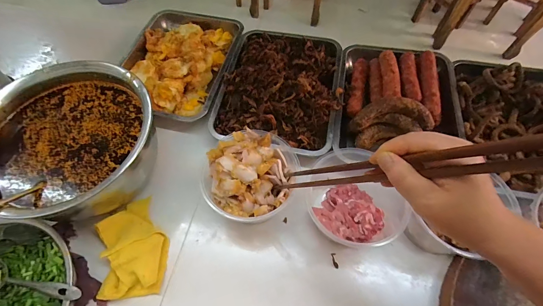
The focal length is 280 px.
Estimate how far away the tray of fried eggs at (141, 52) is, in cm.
72.1
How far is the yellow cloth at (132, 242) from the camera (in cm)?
49.8
